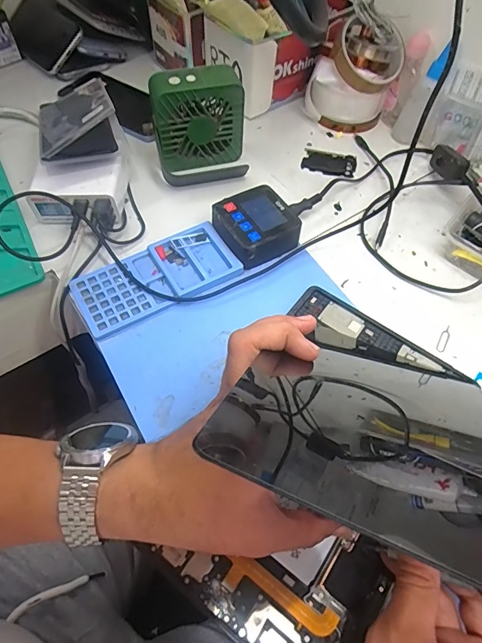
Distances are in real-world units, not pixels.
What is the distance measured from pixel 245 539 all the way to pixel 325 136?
479 mm

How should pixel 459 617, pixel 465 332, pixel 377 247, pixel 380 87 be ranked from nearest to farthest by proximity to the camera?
pixel 459 617
pixel 465 332
pixel 377 247
pixel 380 87

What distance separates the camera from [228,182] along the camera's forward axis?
1.526 feet

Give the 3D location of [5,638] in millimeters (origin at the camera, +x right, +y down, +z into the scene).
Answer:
(-195, 262, 335)

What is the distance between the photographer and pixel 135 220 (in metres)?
0.431

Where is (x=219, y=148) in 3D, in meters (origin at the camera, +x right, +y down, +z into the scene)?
(-0.024, -0.200, 0.467)

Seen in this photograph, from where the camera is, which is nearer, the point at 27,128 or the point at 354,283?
the point at 354,283

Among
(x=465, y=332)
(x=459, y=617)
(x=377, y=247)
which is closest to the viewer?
(x=459, y=617)

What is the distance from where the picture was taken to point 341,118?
527 millimetres

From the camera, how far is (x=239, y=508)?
0.227 metres

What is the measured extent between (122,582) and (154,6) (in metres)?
0.698

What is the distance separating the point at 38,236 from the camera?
43.0 cm

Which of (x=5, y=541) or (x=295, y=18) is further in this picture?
(x=295, y=18)

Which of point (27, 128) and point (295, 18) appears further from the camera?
point (27, 128)

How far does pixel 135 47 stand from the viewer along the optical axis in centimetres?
59.9

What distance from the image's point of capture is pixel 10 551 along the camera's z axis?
16.30 inches

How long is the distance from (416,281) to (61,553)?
0.465m

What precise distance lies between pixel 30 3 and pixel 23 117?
24.4cm

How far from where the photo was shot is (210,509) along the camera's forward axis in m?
0.227

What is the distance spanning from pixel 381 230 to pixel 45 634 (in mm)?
505

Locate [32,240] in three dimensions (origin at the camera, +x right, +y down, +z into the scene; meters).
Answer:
(-0.216, -0.083, 0.418)

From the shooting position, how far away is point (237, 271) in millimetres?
384

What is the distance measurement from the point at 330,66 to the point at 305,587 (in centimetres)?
53.6
